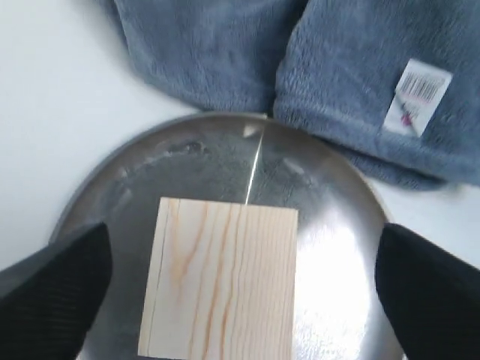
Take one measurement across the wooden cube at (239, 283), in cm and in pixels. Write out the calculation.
Physical size ≈ 7.7 cm
Edge pixels: (149, 276), (294, 288)
Size in pixels = √((294 − 149)² + (288 − 276)²) = 145 px
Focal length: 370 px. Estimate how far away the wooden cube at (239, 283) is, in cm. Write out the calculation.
Distance = focal length × physical size / size in pixels = 370 × 7.7 / 145 = 19.6 cm
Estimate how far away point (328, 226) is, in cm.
28.4
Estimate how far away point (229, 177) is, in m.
0.289
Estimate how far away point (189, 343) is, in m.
0.186
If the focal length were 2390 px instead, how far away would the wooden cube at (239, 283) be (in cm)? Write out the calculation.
Distance = focal length × physical size / size in pixels = 2390 × 7.7 / 145 = 126.9 cm
